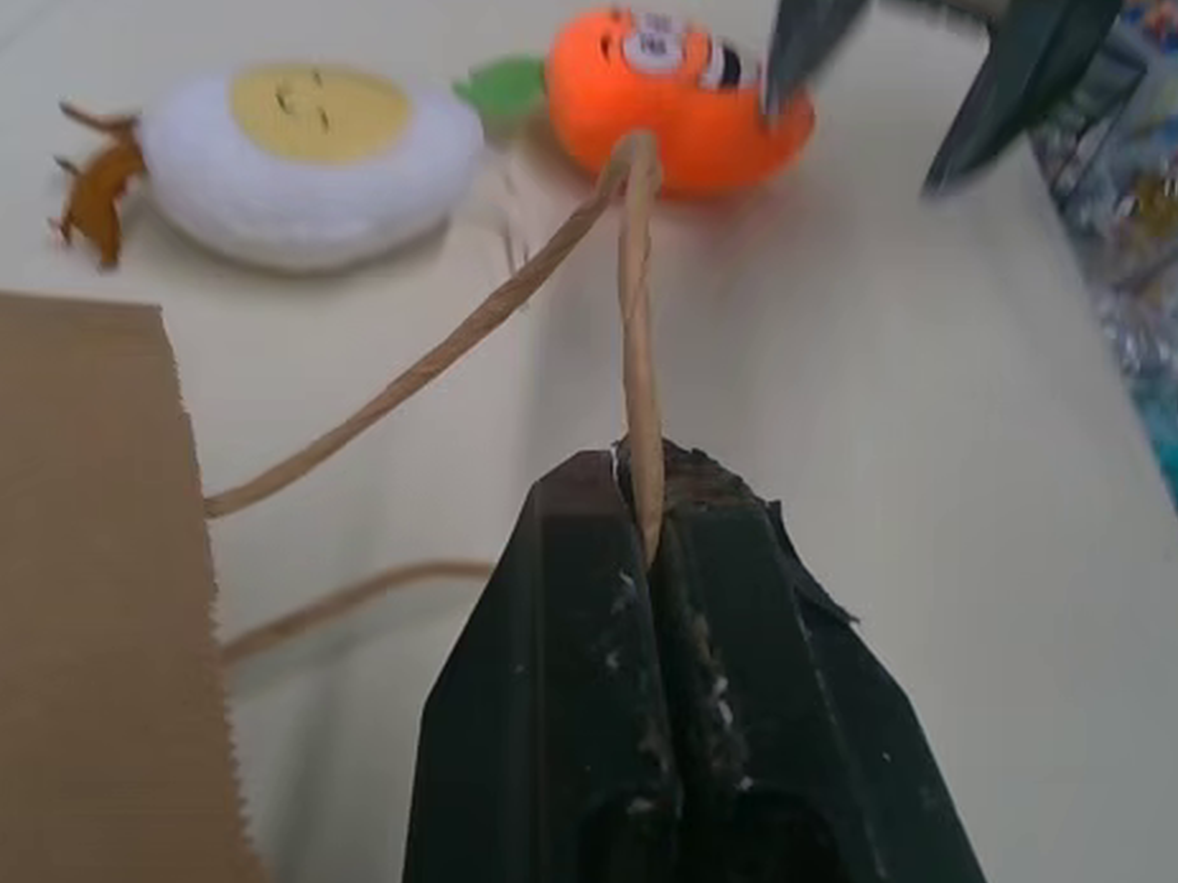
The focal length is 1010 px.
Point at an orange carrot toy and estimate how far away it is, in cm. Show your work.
Pixel: (675, 82)
Edges: (544, 73), (803, 148)
Size in pixels = √((803 − 544)² + (148 − 73)²) = 270 px
Real size ≈ 8.5 cm
Depth = focal length × real size ÷ size in pixels = 1010 × 8.5 ÷ 270 = 31.8 cm
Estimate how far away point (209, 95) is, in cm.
27.4
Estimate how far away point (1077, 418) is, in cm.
29.7
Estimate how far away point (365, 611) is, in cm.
21.3
